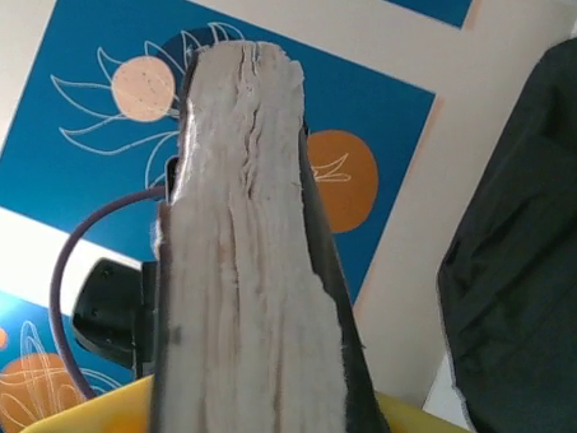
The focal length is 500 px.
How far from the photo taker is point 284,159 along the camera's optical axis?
86 millimetres

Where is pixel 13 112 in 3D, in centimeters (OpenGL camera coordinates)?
(-43.7, 16.5, -74.9)

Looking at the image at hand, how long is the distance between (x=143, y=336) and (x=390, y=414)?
0.903 ft

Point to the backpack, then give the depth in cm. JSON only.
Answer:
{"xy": [566, 254], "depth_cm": 39.6}

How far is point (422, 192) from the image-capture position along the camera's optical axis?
804 mm

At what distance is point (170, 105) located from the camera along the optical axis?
2.515ft

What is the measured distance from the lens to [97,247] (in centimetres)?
76.6

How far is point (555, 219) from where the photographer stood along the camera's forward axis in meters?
0.41

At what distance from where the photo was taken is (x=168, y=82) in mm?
765

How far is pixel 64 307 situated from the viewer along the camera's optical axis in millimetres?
766

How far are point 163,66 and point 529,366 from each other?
636 mm

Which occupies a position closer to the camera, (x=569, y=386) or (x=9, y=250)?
(x=569, y=386)

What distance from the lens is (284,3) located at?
0.77m

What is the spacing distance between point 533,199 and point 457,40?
0.45 metres

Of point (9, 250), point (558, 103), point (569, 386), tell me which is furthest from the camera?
point (9, 250)

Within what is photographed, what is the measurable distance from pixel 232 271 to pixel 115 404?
0.086ft

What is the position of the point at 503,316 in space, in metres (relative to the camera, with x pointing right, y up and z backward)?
(0.171, -0.079, -0.416)

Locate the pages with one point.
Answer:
(247, 316)

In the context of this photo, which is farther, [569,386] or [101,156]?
[101,156]
